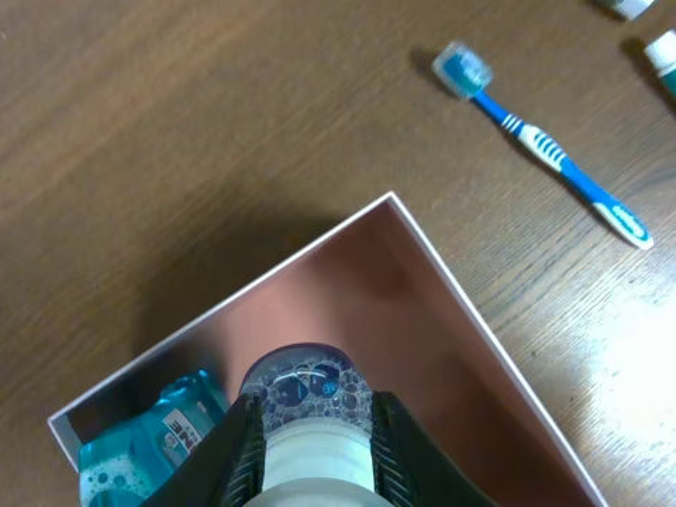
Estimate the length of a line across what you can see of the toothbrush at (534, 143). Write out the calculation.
True size ≈ 18.5 cm
Endpoints: (443, 52), (636, 245)
Size in the image = √((636 - 443)² + (245 - 52)²) = 273 px
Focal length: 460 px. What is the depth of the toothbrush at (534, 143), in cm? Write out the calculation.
Distance = focal length · true size / size in the image = 460 · 18.5 / 273 = 31.2 cm
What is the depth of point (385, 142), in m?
0.32
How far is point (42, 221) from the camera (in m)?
0.31
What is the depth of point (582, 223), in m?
0.31
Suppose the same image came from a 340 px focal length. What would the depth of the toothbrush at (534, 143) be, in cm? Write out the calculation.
Distance = focal length · true size / size in the image = 340 · 18.5 / 273 = 23.0 cm
